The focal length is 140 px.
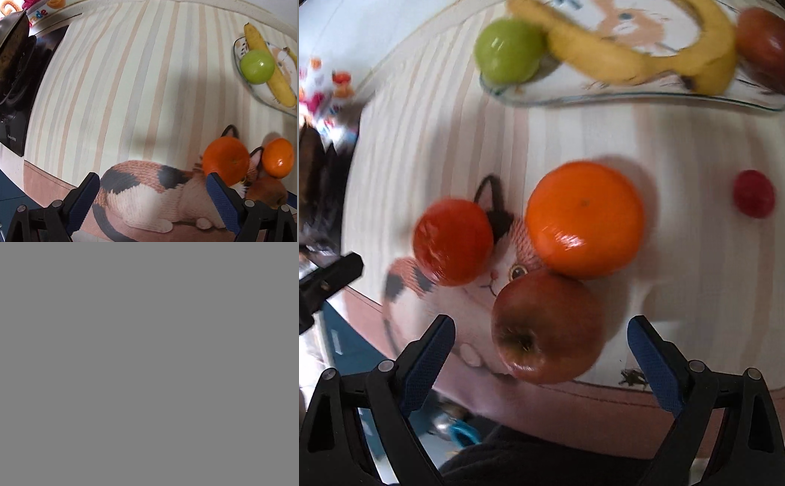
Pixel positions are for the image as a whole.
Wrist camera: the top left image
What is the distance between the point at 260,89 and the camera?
0.618 ft

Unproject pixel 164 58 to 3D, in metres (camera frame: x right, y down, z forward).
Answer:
(0.027, -0.112, 0.237)

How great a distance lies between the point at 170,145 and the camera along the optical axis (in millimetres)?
202

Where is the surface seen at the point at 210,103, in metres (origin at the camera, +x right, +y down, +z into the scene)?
(0.095, -0.028, 0.206)

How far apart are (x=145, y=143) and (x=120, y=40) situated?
0.219 meters

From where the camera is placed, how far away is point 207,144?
194 millimetres

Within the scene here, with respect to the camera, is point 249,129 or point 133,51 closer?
point 249,129

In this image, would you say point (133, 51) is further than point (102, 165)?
Yes

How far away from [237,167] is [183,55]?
0.662 ft

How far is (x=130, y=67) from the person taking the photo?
0.243 metres

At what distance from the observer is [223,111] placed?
20.0cm

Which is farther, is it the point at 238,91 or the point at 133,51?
the point at 133,51

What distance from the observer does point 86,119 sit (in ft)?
0.766

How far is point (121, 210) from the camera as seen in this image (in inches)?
7.41

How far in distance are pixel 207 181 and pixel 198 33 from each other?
275 mm

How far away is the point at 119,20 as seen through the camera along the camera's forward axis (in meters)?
0.283

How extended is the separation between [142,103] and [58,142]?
0.582ft
